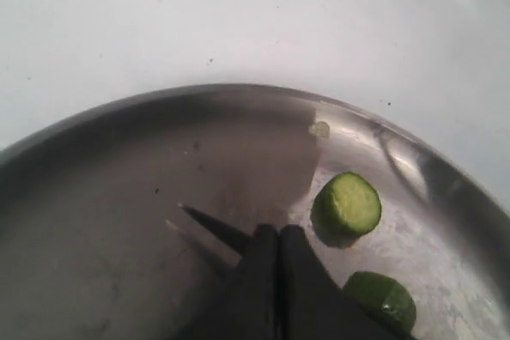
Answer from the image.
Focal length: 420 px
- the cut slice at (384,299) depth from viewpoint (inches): 5.6
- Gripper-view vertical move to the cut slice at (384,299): down
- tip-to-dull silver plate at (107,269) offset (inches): left by 1.9, then down by 0.1, then back by 0.1
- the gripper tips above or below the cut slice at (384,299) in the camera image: above
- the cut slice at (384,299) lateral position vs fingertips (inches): right by 1.4
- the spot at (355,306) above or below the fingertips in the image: below
